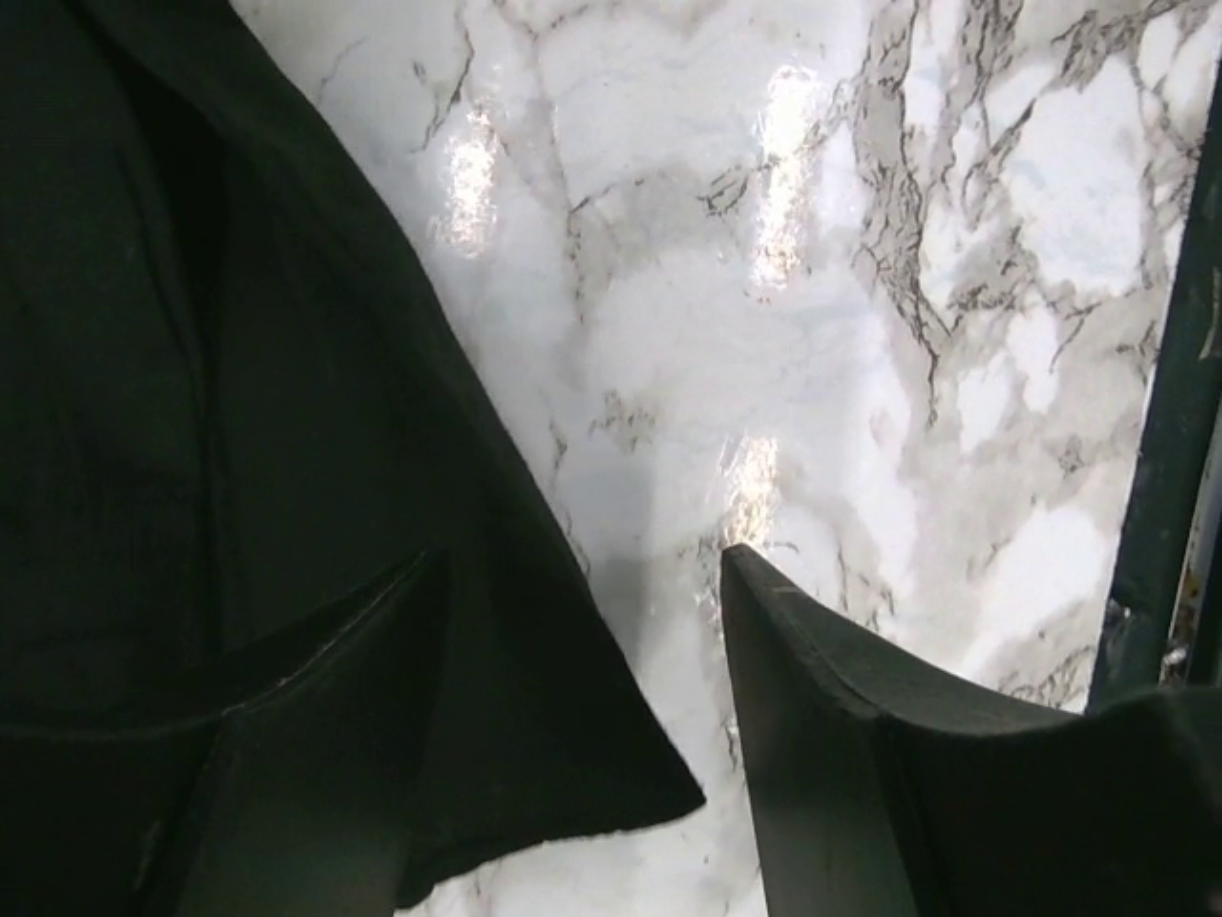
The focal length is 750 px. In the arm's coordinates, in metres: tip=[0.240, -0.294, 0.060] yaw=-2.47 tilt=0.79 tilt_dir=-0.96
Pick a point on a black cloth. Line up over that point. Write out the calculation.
Black cloth: pixel (249, 419)
Going straight down, the gripper lands at: (581, 526)
Error right in the picture ≈ -0.078 m
Error up in the picture ≈ 0.027 m
Picture right, in the arm's axes = (cos(yaw), sin(yaw)) = (cos(-2.47), sin(-2.47)) = (-0.783, -0.622)
Picture up, in the arm's axes = (-sin(yaw), cos(yaw)) = (0.622, -0.783)
Move = error right × picture right + error up × picture up = -0.078 × (-0.783, -0.622) + 0.027 × (0.622, -0.783) = (0.078, 0.027) m
Goal = tip + move = (0.240, -0.294) + (0.078, 0.027) = (0.318, -0.267) m
Length of the move = √(0.078² + 0.027²) = 0.083 m
Lined up to begin with (within 0.02 m)? 0.083 ≥ 0.02, so no
